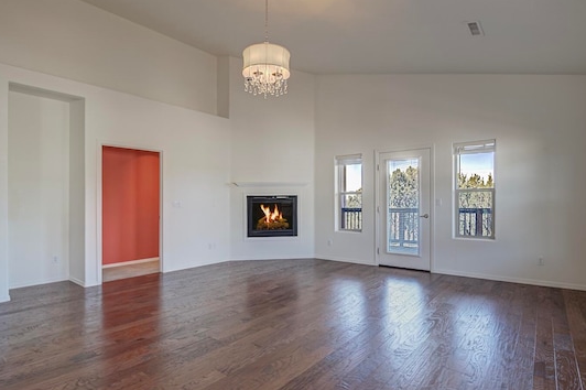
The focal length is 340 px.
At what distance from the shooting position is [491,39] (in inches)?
154

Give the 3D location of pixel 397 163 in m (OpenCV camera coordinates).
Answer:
(1.86, -0.56, 6.08)

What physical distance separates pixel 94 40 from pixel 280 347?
511cm

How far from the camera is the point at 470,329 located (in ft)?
10.4

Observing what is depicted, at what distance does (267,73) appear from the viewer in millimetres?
3746

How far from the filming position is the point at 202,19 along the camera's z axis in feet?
16.7

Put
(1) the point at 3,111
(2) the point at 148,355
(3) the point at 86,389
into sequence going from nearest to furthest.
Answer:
(3) the point at 86,389, (2) the point at 148,355, (1) the point at 3,111

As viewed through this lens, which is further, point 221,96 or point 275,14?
point 221,96

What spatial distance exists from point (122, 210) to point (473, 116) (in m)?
6.29

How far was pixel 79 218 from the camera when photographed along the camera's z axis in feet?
16.6

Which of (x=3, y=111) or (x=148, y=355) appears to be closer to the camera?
(x=148, y=355)

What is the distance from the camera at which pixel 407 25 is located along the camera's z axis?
4051mm

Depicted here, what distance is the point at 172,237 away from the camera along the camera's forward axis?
590 centimetres

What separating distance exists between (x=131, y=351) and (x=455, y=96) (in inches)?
214

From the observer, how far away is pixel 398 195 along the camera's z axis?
19.9 feet

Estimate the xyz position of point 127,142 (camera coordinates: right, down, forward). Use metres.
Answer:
(-2.51, -0.79, 5.35)

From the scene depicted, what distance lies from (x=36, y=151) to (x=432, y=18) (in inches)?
214

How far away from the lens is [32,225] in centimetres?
498

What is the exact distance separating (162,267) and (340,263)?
3.11m

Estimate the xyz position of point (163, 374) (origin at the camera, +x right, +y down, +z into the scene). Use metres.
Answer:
(-0.90, 1.26, 2.46)

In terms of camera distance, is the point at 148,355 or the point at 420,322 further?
the point at 420,322

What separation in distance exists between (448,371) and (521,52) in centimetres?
381

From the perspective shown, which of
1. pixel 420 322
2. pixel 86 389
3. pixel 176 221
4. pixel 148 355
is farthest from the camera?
pixel 176 221
